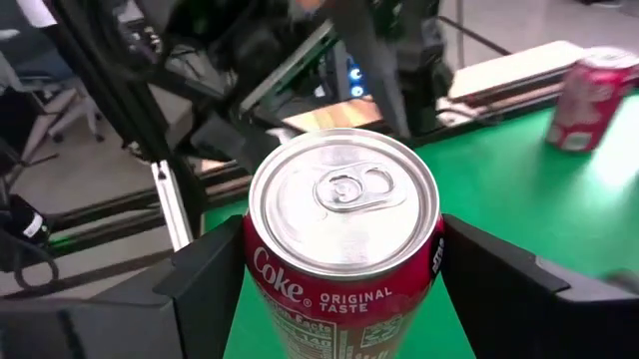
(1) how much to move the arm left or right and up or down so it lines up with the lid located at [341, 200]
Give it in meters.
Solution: 0.003m to the left, 0.017m up
